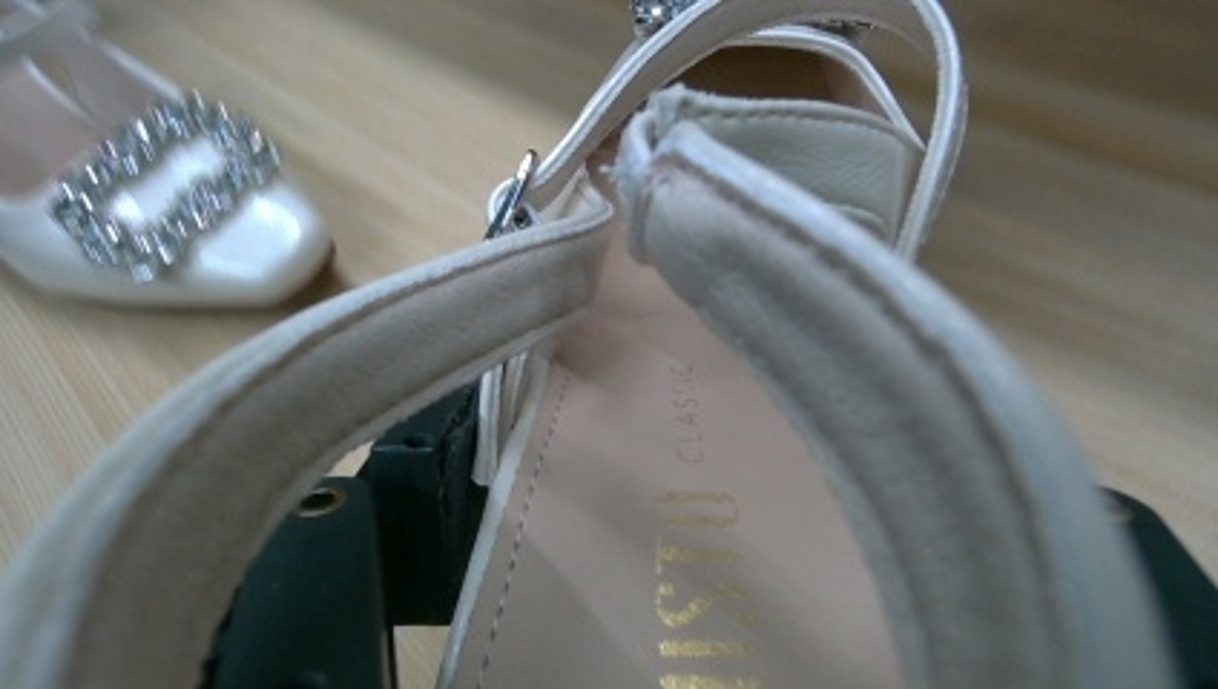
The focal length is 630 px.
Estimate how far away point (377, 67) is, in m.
0.28
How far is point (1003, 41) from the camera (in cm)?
23.3
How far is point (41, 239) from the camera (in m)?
0.18
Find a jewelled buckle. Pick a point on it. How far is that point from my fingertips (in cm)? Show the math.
Where the fingertips would meet: at (657, 380), depth ≈ 11.2 cm
Jewelled buckle: at (145, 251), depth ≈ 17.2 cm
Ahead = object depth - fingertip depth = 17.2 - 11.2 = 6.0 cm
Right of the fingertips ≈ -13.7 cm
Down from the fingertips ≈ -3.2 cm
Straight-line distance = √(ahead² + right² + down²) = √(6.0² + (-13.7)² + (-3.2)²) = 15.3 cm
